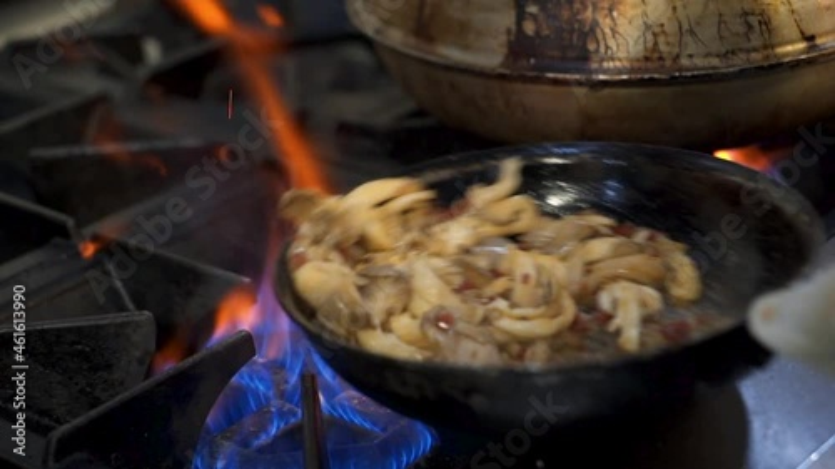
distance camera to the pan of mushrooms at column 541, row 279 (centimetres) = 83
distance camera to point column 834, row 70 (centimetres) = 95
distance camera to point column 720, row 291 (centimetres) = 85
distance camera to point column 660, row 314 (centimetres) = 82
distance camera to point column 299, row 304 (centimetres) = 83
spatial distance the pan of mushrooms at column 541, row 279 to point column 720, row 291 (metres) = 0.10
